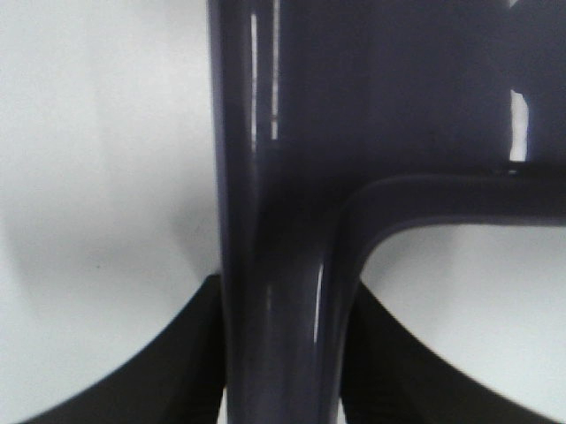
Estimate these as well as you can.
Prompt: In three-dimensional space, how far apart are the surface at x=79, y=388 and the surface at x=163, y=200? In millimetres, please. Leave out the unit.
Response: 71

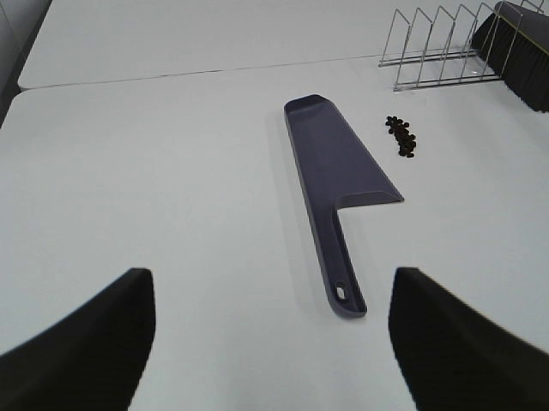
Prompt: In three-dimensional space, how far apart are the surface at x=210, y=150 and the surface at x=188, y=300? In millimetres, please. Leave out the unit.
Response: 204

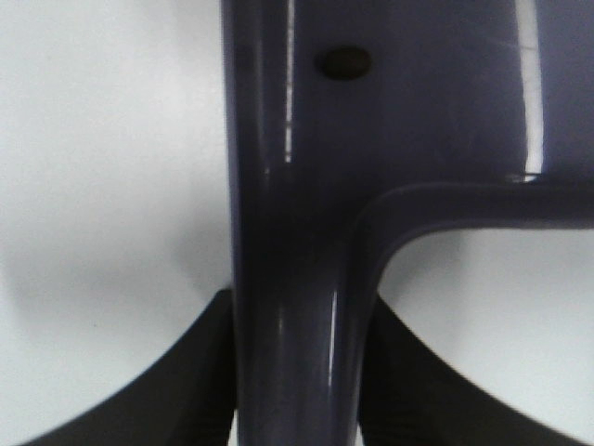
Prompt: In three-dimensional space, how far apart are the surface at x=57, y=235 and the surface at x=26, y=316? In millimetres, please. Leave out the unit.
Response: 26

